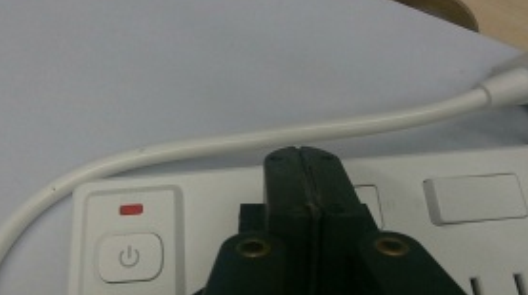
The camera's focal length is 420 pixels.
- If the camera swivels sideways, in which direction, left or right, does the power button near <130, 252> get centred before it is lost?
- left
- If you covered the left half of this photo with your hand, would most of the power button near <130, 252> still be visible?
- no
